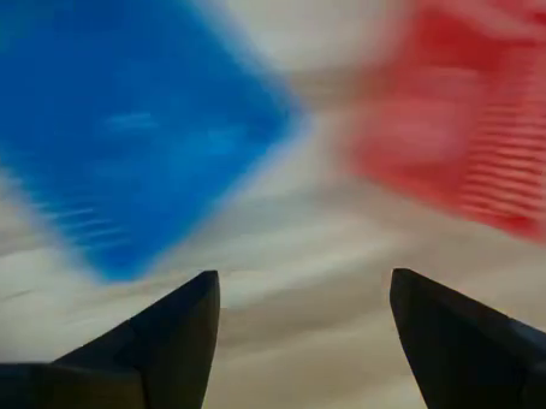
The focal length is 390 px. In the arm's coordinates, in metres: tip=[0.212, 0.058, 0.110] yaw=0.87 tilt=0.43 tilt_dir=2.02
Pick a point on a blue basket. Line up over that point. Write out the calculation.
Blue basket: pixel (114, 101)
Where the gripper would land: (249, 261)
Offset right in the picture ≈ -0.077 m
Offset up in the picture ≈ 0.093 m
Picture right, in the arm's axes = (cos(yaw), sin(yaw)) = (cos(0.87), sin(0.87)) = (0.645, 0.764)
Picture up, in the arm's axes = (-sin(yaw), cos(yaw)) = (-0.764, 0.645)
Move = offset right × picture right + offset up × picture up = -0.077 × (0.645, 0.764) + 0.093 × (-0.764, 0.645) = (-0.121, 0.001) m
Goal = tip + move = (0.212, 0.058) + (-0.121, 0.001) = (0.091, 0.059) m
Distance to move = √((-0.121)² + 0.001²) = 0.121 m
Lined up to begin with (within 0.02 m)? 0.121 ≥ 0.02, so no
